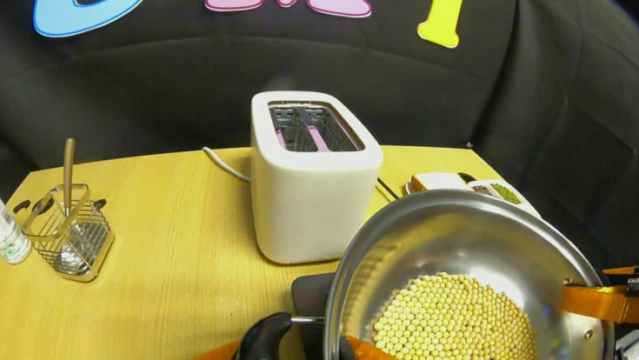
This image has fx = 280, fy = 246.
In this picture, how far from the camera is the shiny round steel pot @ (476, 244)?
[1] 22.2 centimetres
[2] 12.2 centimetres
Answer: [1] 22.2 centimetres
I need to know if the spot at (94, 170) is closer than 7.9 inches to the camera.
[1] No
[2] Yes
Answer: [1] No
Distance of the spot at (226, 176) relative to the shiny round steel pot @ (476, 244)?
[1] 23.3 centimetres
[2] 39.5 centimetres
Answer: [2] 39.5 centimetres
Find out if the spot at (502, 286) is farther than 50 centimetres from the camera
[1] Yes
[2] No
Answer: [2] No
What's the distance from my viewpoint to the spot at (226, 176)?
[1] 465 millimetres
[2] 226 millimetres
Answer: [1] 465 millimetres
